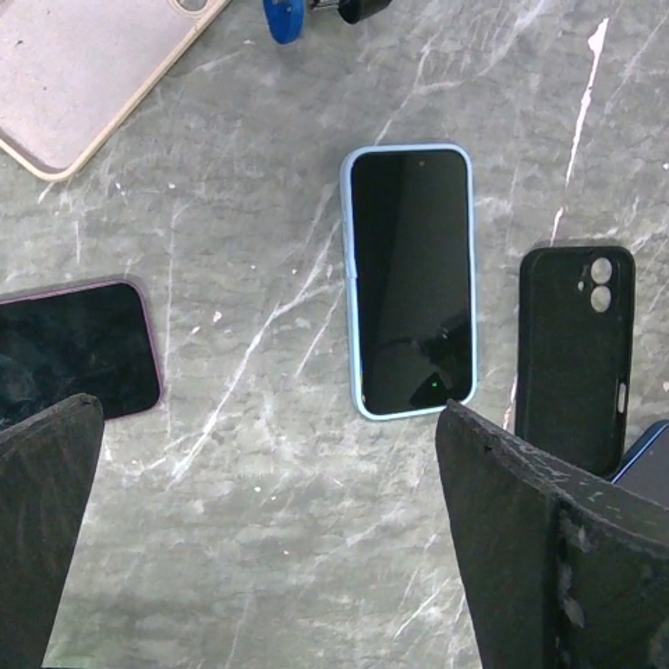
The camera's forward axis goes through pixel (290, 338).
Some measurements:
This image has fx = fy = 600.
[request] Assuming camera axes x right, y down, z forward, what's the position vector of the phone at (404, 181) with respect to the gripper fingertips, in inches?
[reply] [2.7, -4.0, 7.0]
